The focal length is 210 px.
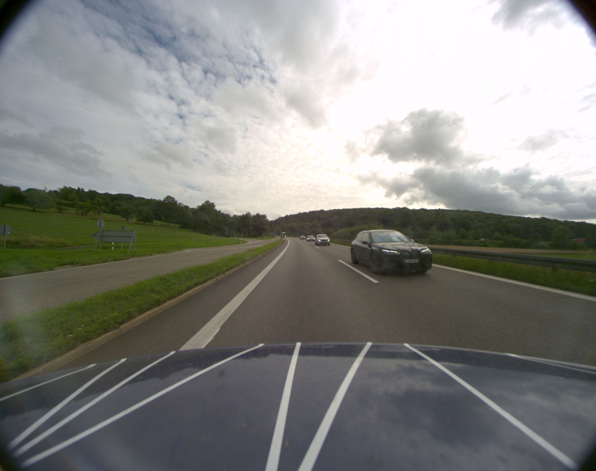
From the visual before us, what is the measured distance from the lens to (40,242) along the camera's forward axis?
862 inches

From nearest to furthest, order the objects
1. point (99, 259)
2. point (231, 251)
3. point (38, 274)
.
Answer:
point (38, 274)
point (99, 259)
point (231, 251)

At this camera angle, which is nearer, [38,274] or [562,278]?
[562,278]

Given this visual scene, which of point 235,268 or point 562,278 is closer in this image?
point 562,278

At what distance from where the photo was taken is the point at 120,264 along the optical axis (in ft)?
43.1

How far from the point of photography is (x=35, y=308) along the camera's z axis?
5.11 metres

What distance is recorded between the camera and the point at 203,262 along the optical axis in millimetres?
13517

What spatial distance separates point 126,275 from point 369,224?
28709mm

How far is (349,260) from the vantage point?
13.0 m

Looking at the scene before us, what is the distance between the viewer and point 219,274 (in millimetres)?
8122

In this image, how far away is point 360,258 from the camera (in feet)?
32.7

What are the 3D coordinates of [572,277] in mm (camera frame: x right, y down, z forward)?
(7365, 1081, 5648)

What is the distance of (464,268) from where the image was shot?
8411 millimetres

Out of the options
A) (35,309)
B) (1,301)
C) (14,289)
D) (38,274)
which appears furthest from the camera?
(38,274)

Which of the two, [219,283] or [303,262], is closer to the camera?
[219,283]

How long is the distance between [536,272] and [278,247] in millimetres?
25516

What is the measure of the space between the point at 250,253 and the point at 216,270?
933cm

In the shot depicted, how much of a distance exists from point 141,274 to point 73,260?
633 centimetres

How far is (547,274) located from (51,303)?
1362 centimetres

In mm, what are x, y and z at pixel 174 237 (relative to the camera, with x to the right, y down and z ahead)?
(-27721, -110, 46707)

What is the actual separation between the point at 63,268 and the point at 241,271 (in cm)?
918

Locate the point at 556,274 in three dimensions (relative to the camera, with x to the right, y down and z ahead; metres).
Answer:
(7.18, 1.02, 5.85)

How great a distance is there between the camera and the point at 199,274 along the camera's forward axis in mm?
7527
